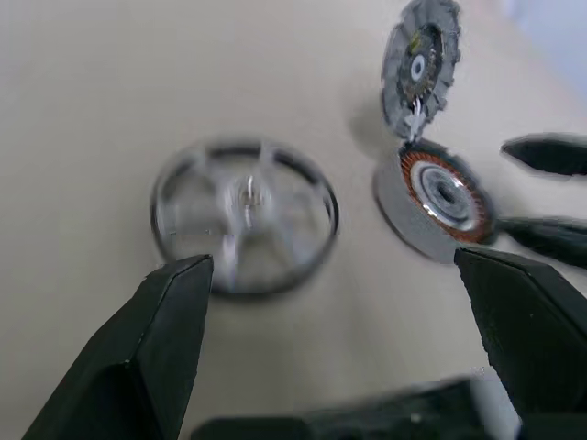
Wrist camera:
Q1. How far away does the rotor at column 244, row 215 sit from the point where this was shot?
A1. About 15 cm.

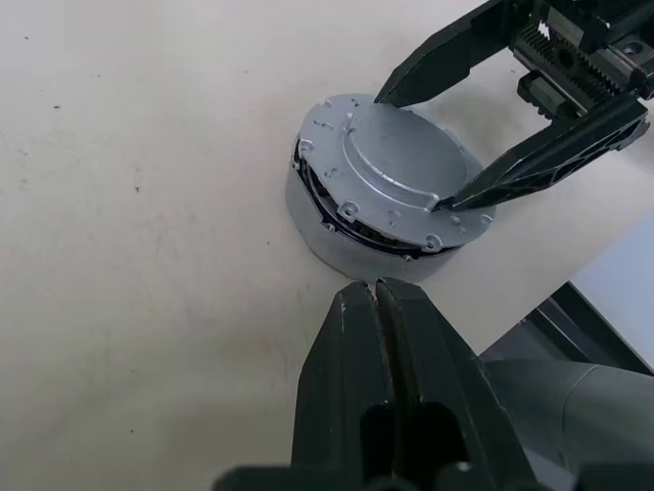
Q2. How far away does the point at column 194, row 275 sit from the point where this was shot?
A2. About 16 cm.

